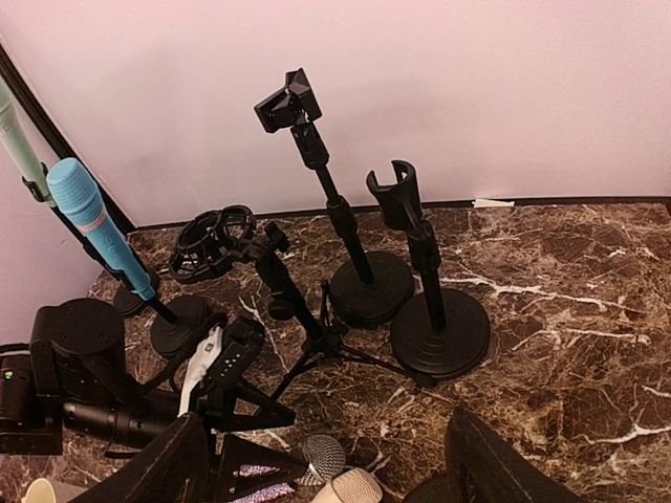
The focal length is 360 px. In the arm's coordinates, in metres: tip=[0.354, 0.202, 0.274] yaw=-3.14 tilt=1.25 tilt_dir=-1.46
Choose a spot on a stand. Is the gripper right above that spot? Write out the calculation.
Stand: pixel (441, 327)
Spot straight below the gripper: (416, 500)
Gap right in the image ≈ 0.050 m
Gap up in the image ≈ 0.169 m
Image right, in the arm's axes = (cos(yaw), sin(yaw)) = (cos(-3.14), sin(-3.14)) = (-1.000, -0.002)
Image up, in the arm's axes = (-sin(yaw), cos(yaw)) = (0.002, -1.000)
Move = gap right * image right + gap up * image up = 0.050 * (-1.000, -0.002) + 0.169 * (0.002, -1.000) = (-0.050, -0.169) m
Target = tip + move = (0.354, 0.202) + (-0.050, -0.169) = (0.304, 0.033) m
Distance to move = sqrt((-0.050)^2 + (-0.169)^2) = 0.176 m
Lined up (within 0.02 m)? 0.176 >= 0.02, so no
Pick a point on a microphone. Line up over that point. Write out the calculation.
Microphone: pixel (76, 193)
Spot straight below the gripper: (416, 500)
Gap right in the image ≈ -0.233 m
Gap up in the image ≈ 0.200 m
Image right, in the arm's axes = (cos(yaw), sin(yaw)) = (cos(-3.14), sin(-3.14)) = (-1.000, -0.002)
Image up, in the arm's axes = (-sin(yaw), cos(yaw)) = (0.002, -1.000)
Move = gap right * image right + gap up * image up = -0.233 * (-1.000, -0.002) + 0.200 * (0.002, -1.000) = (0.233, -0.200) m
Target = tip + move = (0.354, 0.202) + (0.233, -0.200) = (0.587, 0.002) m
Distance to move = sqrt(0.233^2 + (-0.200)^2) = 0.307 m
Lined up before moving (within 0.02 m)? 0.307 >= 0.02, so no
